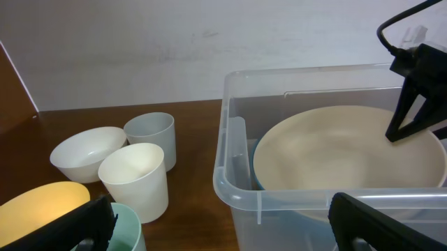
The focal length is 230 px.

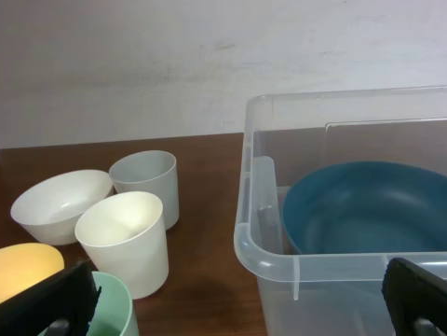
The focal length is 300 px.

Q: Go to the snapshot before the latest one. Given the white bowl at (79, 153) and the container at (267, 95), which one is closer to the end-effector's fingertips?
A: the container
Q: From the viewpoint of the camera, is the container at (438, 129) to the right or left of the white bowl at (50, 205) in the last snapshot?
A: right
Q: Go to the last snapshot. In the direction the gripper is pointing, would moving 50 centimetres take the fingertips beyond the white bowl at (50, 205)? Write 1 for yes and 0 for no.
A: 1
